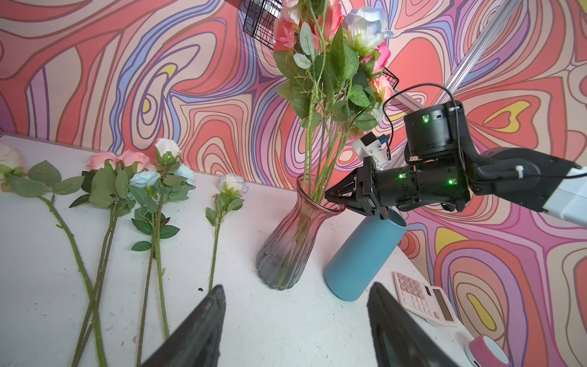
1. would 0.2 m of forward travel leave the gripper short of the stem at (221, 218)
Yes.
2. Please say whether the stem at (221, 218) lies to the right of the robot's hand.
No.
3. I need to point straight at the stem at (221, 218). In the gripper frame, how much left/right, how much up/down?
Left: 0.179 m and down: 0.215 m.
